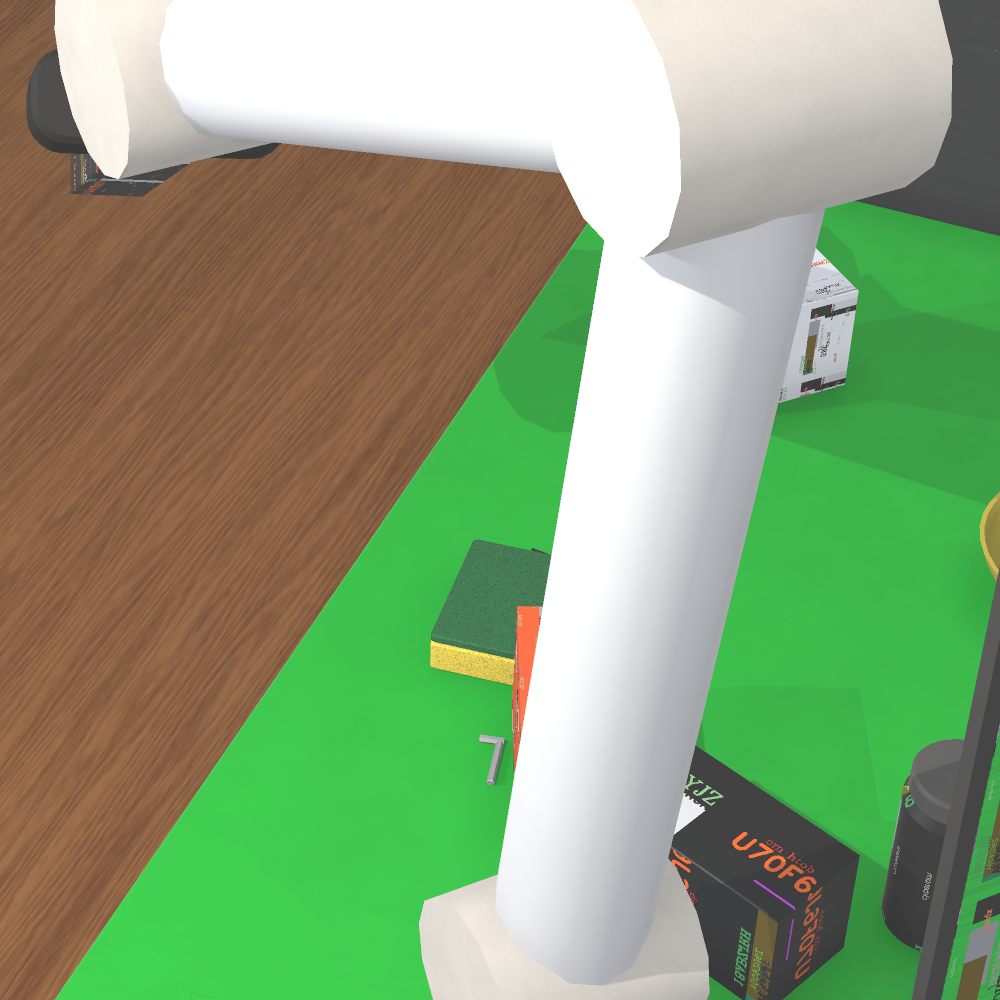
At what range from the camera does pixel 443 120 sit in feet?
3.523

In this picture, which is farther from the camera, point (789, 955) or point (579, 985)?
point (789, 955)

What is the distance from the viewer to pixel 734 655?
1.692m

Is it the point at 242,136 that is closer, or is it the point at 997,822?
the point at 997,822

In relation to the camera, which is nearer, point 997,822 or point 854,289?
point 997,822

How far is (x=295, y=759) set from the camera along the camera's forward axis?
5.273ft

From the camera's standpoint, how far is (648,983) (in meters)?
1.307

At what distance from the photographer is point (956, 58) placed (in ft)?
6.528

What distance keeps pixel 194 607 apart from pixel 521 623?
4.675ft

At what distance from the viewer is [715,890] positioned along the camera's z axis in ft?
4.759

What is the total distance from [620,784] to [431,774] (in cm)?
43.2

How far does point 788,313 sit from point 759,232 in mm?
53

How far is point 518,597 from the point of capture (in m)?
1.683

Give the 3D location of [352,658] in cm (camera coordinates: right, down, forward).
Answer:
(-9.0, 9.7, 167.6)

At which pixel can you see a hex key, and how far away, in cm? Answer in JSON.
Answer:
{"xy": [495, 757], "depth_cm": 160.9}

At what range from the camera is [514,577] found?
1.697m

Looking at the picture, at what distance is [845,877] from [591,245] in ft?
2.296

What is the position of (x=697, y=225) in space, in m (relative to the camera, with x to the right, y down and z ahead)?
(0.066, -0.092, 0.923)
